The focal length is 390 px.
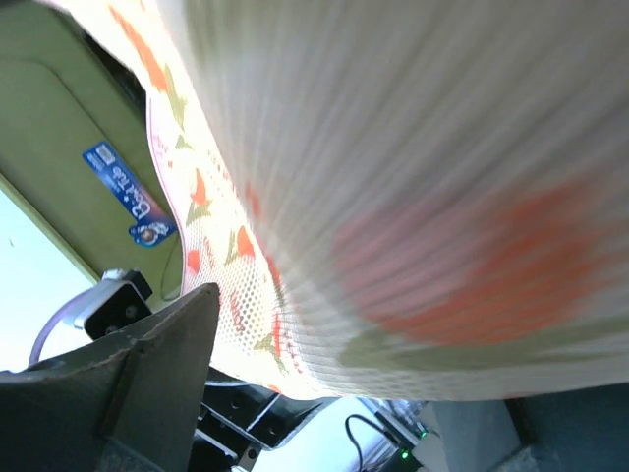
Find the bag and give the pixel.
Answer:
(413, 197)

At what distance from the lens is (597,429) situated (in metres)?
0.05

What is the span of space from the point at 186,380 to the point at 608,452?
3.84 inches

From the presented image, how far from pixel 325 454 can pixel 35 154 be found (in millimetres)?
804

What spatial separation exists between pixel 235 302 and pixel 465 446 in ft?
0.39

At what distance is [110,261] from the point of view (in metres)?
0.41

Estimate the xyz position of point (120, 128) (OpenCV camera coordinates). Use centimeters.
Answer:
(-20.9, -11.8, 40.3)

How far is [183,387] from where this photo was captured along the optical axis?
107 mm

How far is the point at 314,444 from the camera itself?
84.9 cm

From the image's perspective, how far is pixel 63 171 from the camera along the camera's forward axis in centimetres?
38.3

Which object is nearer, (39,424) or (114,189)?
(39,424)

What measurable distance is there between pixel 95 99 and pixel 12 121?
0.08 metres

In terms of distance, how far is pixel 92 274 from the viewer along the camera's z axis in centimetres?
39.9

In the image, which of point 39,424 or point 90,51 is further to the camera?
point 90,51

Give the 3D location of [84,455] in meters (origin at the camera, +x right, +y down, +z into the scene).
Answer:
(-0.041, 0.038, 0.066)

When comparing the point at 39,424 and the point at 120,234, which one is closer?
the point at 39,424

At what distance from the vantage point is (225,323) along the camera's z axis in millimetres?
185

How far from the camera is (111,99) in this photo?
15.78 inches
